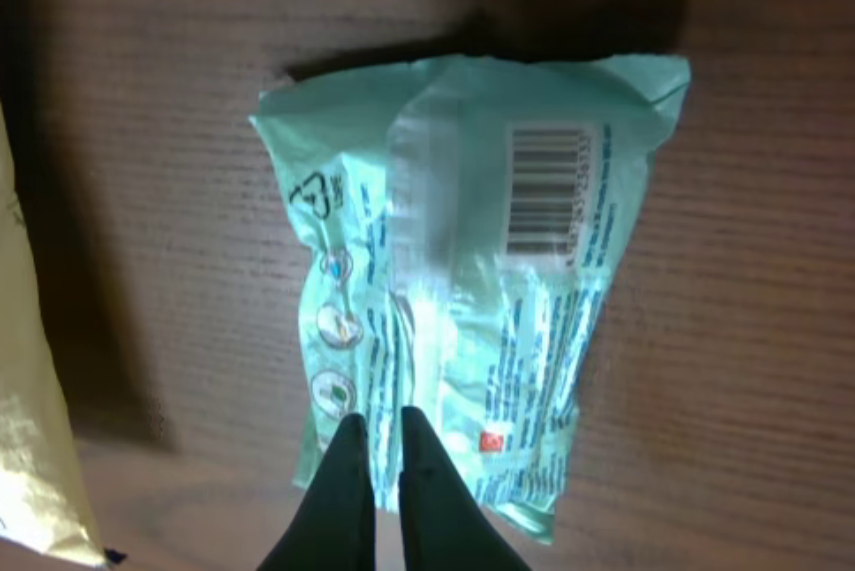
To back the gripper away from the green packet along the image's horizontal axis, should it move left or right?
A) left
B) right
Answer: A
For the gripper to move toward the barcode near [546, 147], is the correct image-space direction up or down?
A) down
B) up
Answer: B
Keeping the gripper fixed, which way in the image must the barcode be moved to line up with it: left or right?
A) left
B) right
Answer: A
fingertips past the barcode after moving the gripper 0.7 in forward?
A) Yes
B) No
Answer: B
